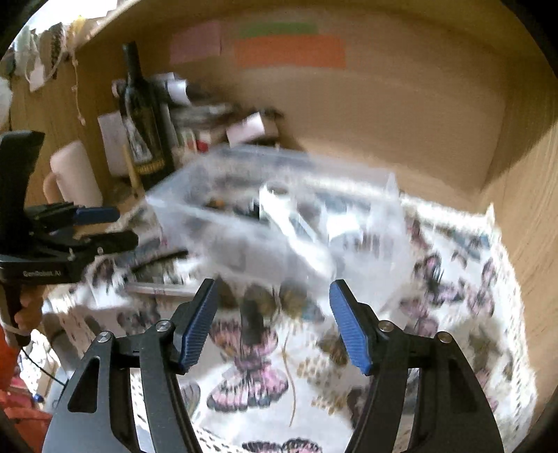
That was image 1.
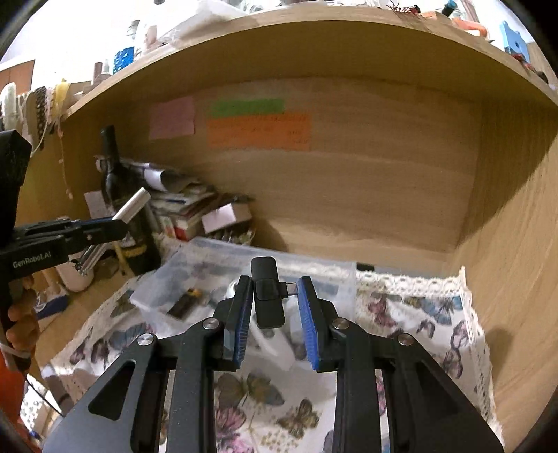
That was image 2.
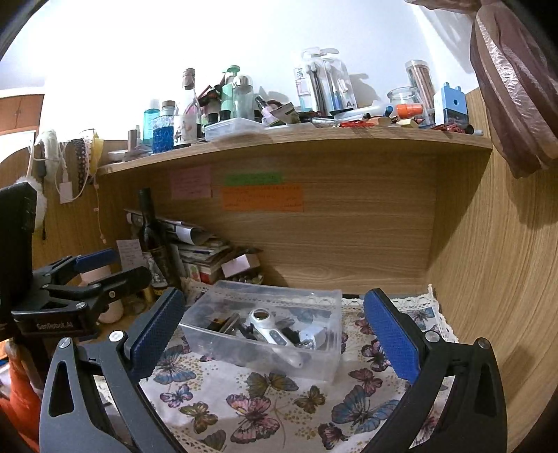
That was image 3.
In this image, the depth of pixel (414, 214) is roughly 0.410 m.
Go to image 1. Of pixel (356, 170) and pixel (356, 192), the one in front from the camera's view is pixel (356, 170).
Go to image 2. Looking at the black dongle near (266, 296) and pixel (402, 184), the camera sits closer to the black dongle near (266, 296).
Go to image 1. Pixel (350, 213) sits 0.296 m from the camera.
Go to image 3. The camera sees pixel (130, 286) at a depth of 0.130 m.
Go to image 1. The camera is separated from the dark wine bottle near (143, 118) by 0.263 m.
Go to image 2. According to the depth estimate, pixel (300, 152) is 0.352 m from the camera.
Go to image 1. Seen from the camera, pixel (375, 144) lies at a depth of 0.332 m.
